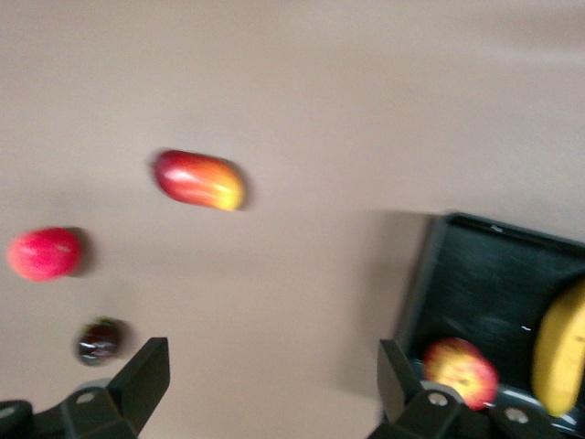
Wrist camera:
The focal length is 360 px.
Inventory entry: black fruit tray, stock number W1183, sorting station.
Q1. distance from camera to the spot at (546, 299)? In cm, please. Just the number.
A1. 42.5

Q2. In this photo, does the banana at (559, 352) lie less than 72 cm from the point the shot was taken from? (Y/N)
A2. Y

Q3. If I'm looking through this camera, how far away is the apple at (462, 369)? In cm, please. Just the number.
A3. 38.7

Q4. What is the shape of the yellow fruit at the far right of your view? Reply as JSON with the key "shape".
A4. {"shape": "long and curved"}

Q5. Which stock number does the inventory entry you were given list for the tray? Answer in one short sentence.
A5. The stock number is W1183.

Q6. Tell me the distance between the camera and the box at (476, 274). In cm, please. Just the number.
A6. 43.4

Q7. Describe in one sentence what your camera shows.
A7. Several fruits lie on a pale surface, with a banana and a red and yellow fruit in a black tray at the right and dark gripper fingers along the bottom edge.

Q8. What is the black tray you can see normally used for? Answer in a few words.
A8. Holding or carrying items.

